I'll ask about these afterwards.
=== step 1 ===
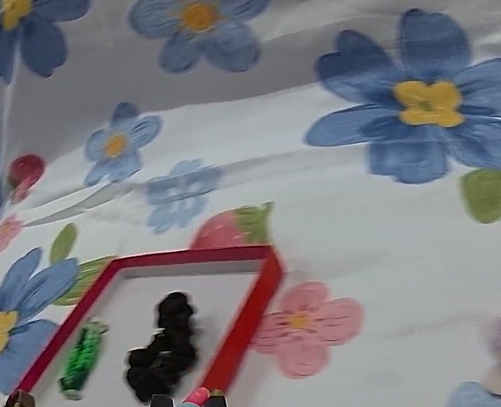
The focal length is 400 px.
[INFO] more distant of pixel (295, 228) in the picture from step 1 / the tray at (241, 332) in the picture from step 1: pixel (295, 228) in the picture from step 1
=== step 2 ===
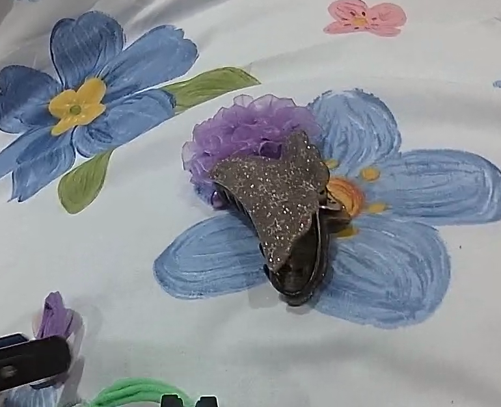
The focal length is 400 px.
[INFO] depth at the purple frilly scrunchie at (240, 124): 9.2 inches
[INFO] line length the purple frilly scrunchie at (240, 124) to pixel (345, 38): 6.7 inches
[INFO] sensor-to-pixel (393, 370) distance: 5.0 inches
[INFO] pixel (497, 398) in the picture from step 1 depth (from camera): 6.8 inches
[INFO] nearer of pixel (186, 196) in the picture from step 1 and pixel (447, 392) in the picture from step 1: pixel (447, 392) in the picture from step 1
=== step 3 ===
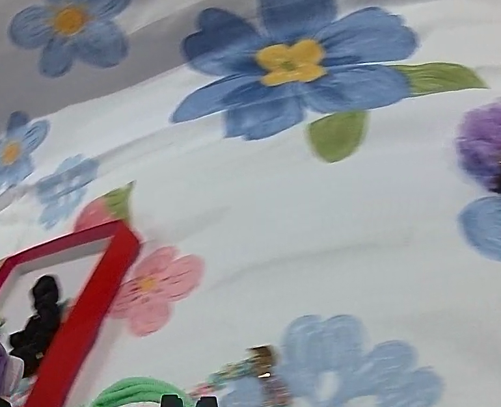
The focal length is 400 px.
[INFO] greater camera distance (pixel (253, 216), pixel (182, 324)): pixel (253, 216)
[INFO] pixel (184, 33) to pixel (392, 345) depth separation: 11.7 inches
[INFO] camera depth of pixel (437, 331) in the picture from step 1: 8.8 inches
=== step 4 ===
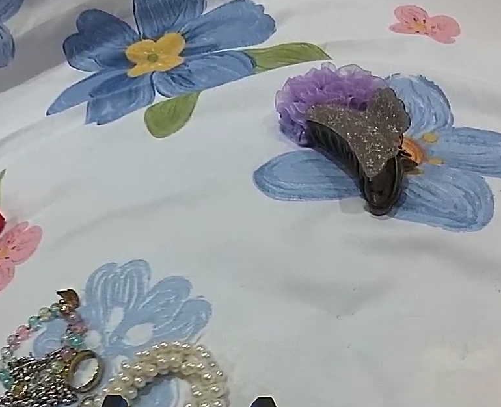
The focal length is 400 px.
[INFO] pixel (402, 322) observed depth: 6.2 inches
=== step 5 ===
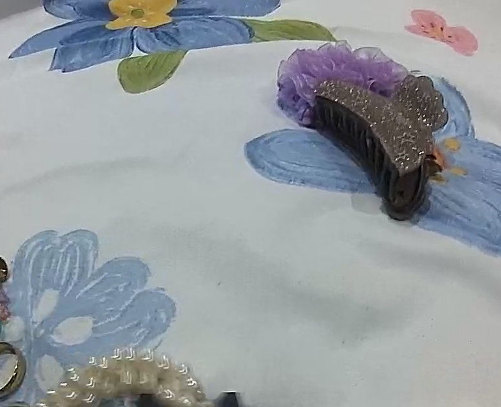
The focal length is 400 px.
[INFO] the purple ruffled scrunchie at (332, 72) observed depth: 9.0 inches
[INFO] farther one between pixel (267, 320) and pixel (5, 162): pixel (5, 162)
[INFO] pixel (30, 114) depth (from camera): 10.5 inches
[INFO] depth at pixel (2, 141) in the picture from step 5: 9.8 inches
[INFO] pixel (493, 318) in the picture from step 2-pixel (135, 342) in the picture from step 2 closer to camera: pixel (493, 318) in the picture from step 2
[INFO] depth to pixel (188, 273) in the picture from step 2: 7.6 inches
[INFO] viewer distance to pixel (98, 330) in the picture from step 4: 7.8 inches
